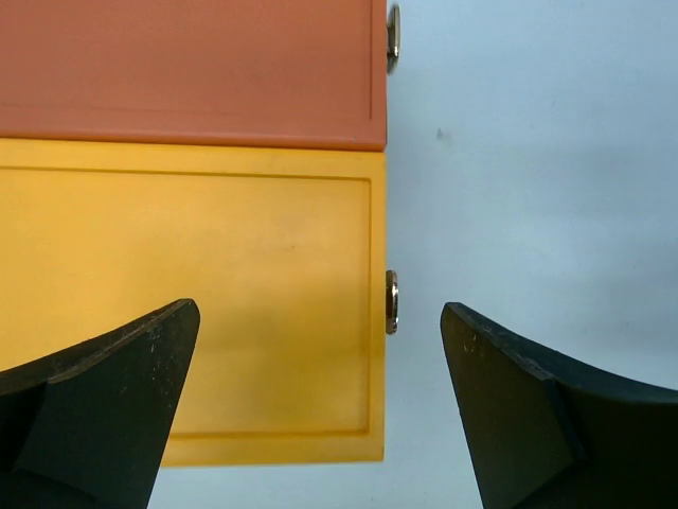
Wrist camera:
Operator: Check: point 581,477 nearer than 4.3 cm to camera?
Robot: No
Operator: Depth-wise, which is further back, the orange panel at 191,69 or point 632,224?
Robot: Point 632,224, it's more distant.
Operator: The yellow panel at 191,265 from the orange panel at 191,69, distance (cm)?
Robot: The distance is about 10.9 cm.
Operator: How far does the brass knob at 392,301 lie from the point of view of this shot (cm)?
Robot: 23.3 cm.
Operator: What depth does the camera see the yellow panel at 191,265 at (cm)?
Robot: Somewhere near 22.2 cm.
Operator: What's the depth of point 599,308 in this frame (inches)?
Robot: 18.9 in, roughly.
